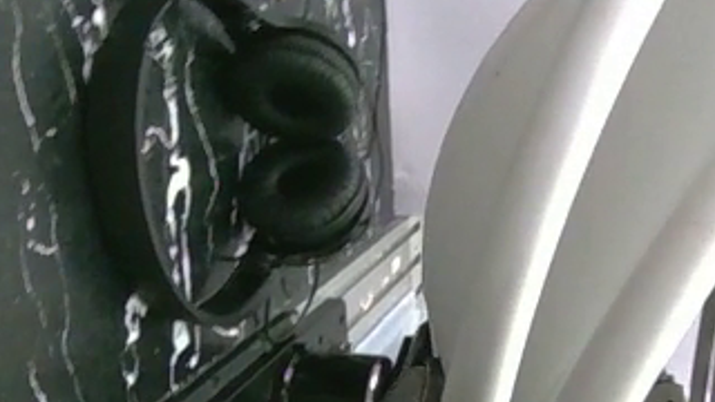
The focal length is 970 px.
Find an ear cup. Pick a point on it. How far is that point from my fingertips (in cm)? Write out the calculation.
Where the fingertips would meet: at (472, 381), depth ≈ 14.9 cm
Ear cup: at (291, 83), depth ≈ 48.8 cm
Forward = object depth − fingertip depth = 48.8 − 14.9 = 33.9 cm
Right of the fingertips ≈ -9.7 cm
Down from the fingertips ≈ -11.0 cm
Straight-line distance = √(forward² + right² + down²) = √(33.9² + (-9.7)² + (-11.0)²) = 36.9 cm
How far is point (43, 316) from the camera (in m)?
0.37
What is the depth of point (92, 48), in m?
0.39
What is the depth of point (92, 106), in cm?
38.8
